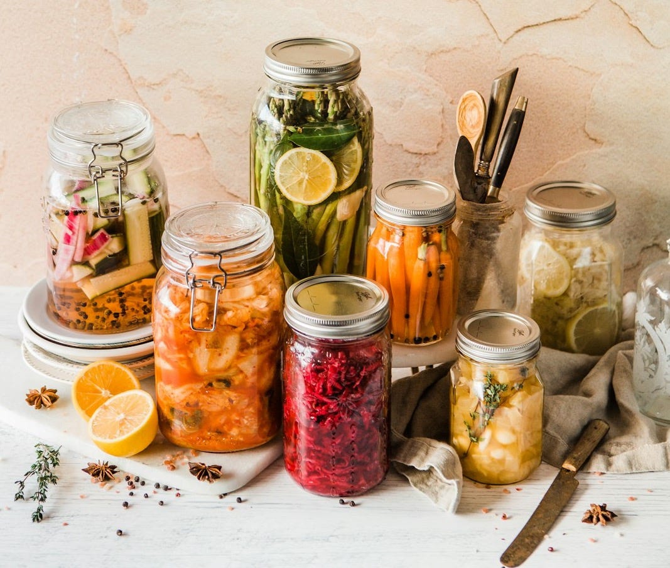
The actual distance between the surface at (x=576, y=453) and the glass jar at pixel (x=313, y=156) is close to 0.4 meters.
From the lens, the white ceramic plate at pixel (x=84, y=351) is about 1.3 meters away.
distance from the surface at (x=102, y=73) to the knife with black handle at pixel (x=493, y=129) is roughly 0.4 meters
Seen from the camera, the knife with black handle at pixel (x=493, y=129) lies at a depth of 1.3 meters.
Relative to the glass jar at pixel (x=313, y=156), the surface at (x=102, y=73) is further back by 0.2 meters.
